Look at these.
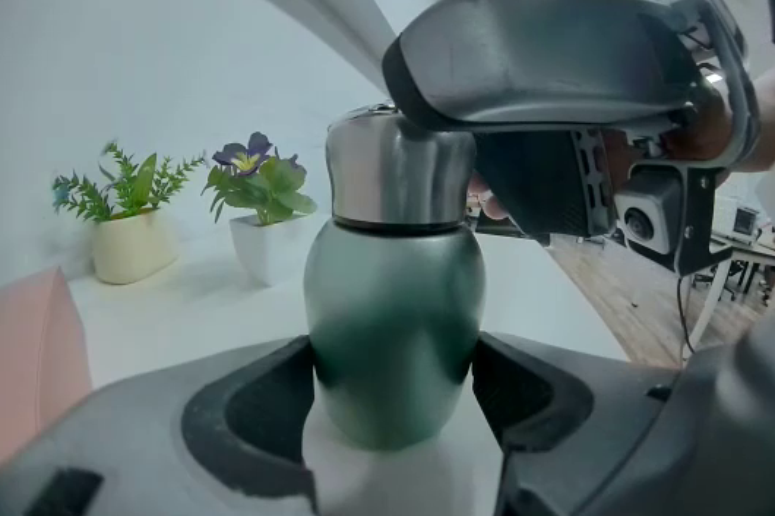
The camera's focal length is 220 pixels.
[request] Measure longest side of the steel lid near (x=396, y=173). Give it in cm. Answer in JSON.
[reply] {"result_cm": 4.2}
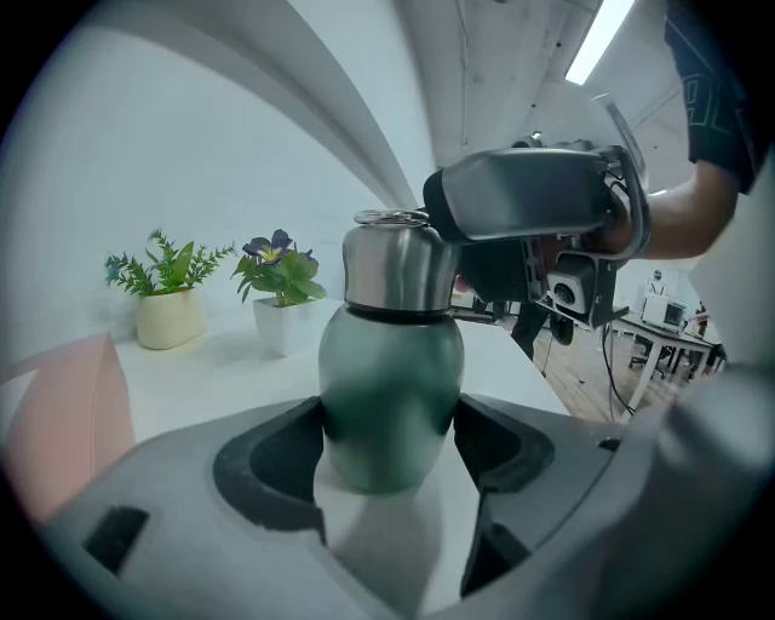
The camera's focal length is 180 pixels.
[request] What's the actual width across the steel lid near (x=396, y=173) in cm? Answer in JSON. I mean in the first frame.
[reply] {"result_cm": 3.0}
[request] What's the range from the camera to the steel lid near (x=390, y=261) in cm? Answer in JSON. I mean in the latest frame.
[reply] {"result_cm": 5.7}
